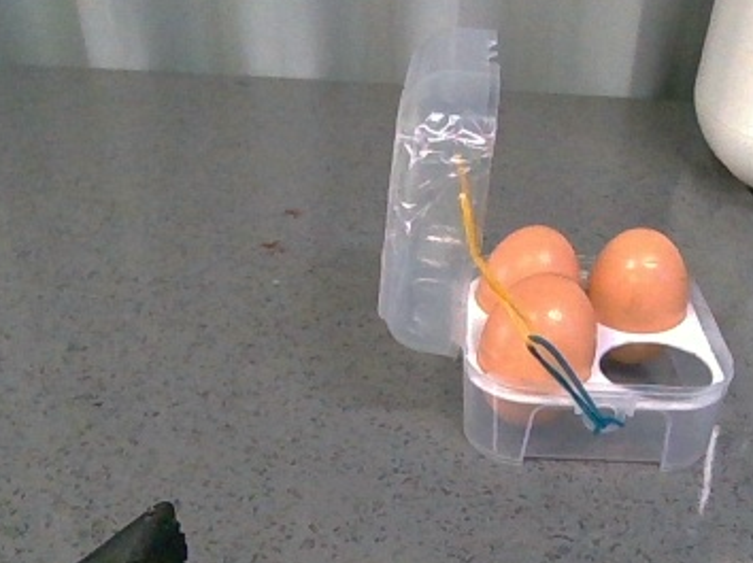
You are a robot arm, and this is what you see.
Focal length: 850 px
How far must the jaws travel forward to reach the level of the egg at (532,249)?
[a] 516 millimetres
[b] 238 millimetres
-> [b] 238 millimetres
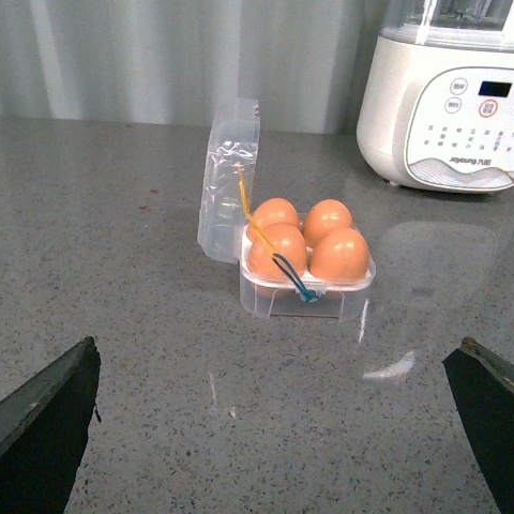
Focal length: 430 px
How far must the jaws travel forward to reach the level of the egg at (341,254)?
[a] 185 millimetres
[b] 297 millimetres
-> [a] 185 millimetres
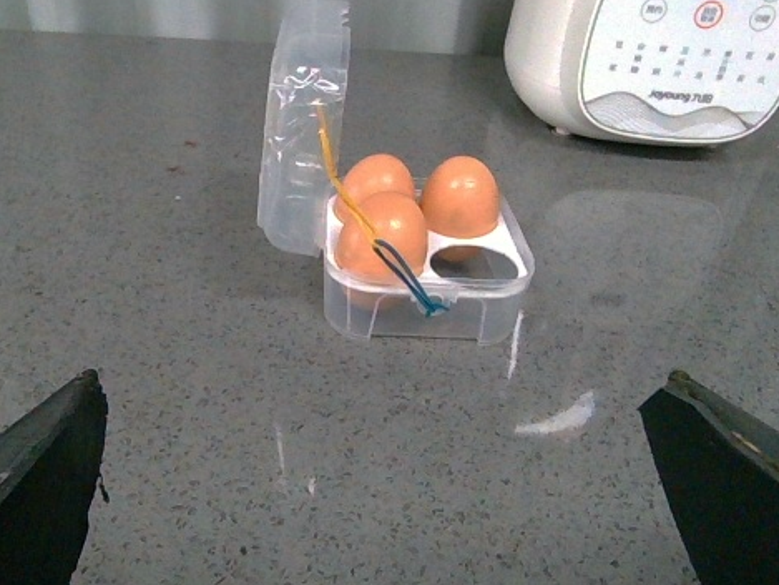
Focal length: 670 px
How far must the jaws travel forward to reach the level of the egg at (377,172)?
[a] 780 millimetres
[b] 239 millimetres
[c] 432 millimetres
-> [b] 239 millimetres
